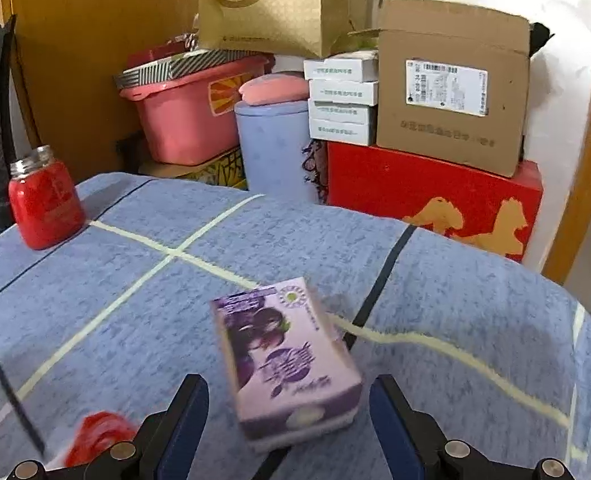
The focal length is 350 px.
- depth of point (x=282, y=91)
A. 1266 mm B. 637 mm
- B. 637 mm
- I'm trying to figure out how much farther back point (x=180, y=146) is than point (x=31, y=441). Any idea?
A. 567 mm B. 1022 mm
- A. 567 mm
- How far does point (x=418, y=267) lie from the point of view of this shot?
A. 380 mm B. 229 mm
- B. 229 mm
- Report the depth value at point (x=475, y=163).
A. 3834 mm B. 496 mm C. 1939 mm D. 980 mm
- B. 496 mm
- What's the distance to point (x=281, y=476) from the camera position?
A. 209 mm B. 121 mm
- B. 121 mm
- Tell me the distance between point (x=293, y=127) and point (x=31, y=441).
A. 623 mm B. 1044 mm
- A. 623 mm
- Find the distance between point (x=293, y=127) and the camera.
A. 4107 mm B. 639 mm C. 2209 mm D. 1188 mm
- B. 639 mm
